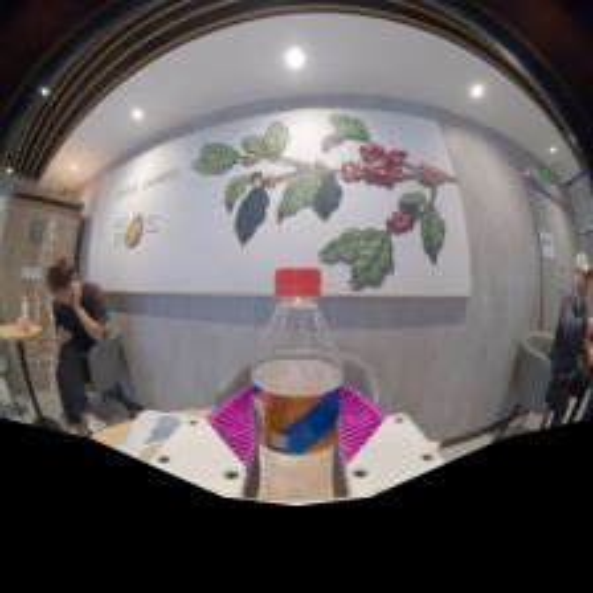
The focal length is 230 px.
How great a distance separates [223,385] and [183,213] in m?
1.079

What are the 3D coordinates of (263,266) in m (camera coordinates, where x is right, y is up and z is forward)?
(-0.174, 0.154, 1.198)

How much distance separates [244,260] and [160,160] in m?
1.186

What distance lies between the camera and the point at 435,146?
101.0 cm

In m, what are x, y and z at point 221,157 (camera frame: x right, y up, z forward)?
(-0.483, 0.882, 1.233)

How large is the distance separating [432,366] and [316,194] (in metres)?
1.155

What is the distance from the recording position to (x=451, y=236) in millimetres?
1033

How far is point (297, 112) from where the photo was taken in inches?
45.07

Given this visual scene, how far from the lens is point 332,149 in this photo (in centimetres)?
111.6

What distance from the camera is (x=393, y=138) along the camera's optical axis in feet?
3.458

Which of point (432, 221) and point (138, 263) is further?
point (138, 263)

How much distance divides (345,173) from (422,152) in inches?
20.99

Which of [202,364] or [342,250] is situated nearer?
[342,250]

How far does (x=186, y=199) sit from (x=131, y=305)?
898 mm

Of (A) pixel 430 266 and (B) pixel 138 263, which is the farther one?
(B) pixel 138 263

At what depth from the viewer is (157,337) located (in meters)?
1.388

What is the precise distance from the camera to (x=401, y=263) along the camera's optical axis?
1.086 meters

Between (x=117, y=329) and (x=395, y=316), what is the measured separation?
192.2 cm

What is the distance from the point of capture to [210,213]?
1248 millimetres

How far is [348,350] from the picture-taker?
1175 millimetres

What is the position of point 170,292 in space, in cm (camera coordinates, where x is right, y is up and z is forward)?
(-79.5, 1.9, 131.4)
